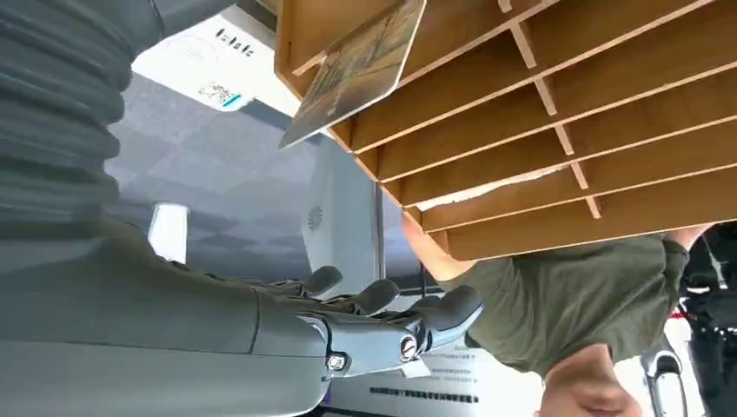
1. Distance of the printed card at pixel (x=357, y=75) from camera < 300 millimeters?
Yes.
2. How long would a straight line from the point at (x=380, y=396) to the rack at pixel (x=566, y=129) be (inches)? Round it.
212 inches.
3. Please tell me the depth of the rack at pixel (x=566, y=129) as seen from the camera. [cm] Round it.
18 centimeters.
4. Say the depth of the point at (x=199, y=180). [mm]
2212 millimeters.
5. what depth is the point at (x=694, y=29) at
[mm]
141 millimeters.
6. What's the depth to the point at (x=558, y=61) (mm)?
148 millimeters.
